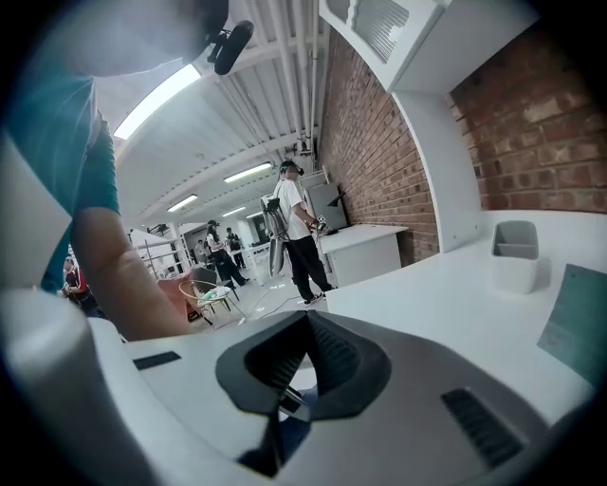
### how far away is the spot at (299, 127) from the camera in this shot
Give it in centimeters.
The spot at (299, 127) sits 202.3 centimeters from the camera.

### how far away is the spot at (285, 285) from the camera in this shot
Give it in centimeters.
The spot at (285, 285) sits 251.1 centimeters from the camera.

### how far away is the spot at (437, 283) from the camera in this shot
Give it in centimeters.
The spot at (437, 283) sits 22.9 centimeters from the camera.

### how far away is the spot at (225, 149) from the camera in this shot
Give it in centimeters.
The spot at (225, 149) sits 240.8 centimeters from the camera.

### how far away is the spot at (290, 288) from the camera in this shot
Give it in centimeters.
The spot at (290, 288) sits 233.8 centimeters from the camera.

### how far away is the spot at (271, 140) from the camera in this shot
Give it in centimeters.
The spot at (271, 140) sits 264.8 centimeters from the camera.

